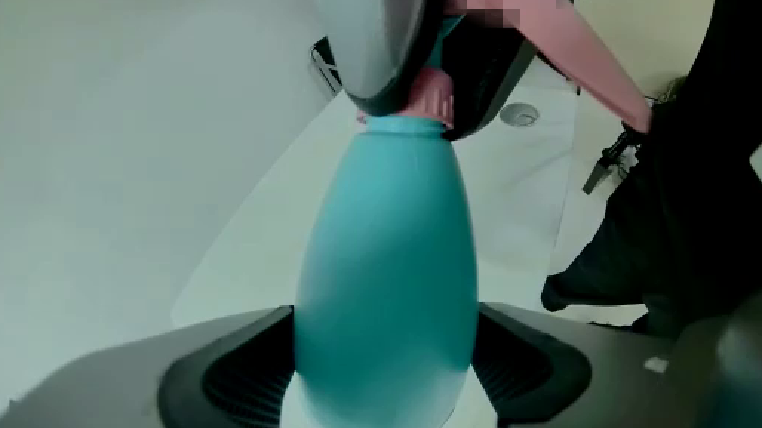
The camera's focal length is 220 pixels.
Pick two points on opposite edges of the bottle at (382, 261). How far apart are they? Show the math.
True size ≈ 5.3 cm
Edge pixels: (303, 265), (475, 258)
Size in pixels = √((475 − 303)² + (265 − 258)²) = 172 px
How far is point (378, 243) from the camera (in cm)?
5.8
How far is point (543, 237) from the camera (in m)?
0.226
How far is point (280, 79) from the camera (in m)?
1.074
